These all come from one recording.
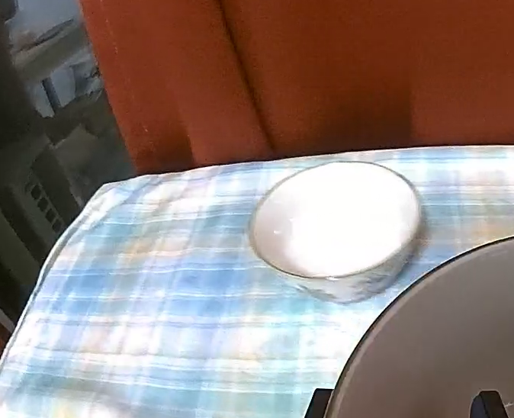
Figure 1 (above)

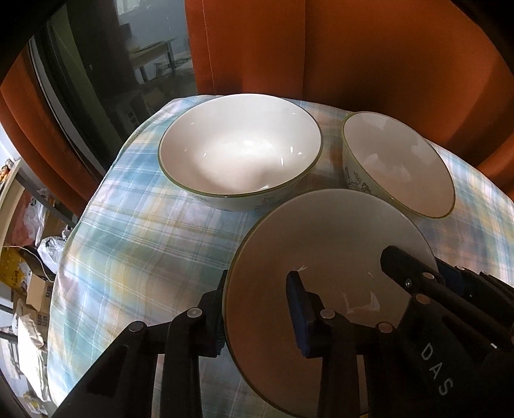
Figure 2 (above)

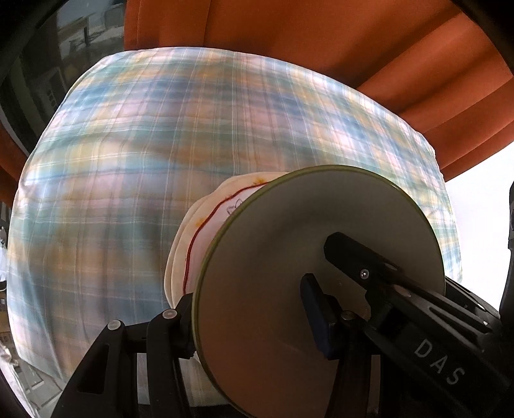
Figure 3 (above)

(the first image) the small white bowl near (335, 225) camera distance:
384 mm.
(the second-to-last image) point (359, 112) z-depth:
150 mm.
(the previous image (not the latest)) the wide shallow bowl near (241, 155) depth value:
188 mm.
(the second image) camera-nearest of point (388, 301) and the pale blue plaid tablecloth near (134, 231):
Point (388, 301).
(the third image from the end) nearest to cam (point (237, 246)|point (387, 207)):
Point (387, 207).
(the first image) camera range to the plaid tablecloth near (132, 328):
402 mm.
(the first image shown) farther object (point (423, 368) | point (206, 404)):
Point (206, 404).
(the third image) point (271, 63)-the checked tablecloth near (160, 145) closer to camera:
The checked tablecloth near (160, 145).
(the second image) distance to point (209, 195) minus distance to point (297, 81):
-133 mm.
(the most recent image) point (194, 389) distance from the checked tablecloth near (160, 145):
266 mm.
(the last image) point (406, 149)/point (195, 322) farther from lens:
Point (406, 149).
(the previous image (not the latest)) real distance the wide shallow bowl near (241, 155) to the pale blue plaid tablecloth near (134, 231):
134 mm.
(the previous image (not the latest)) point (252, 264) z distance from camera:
101 mm.
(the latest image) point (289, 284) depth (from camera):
105 mm.
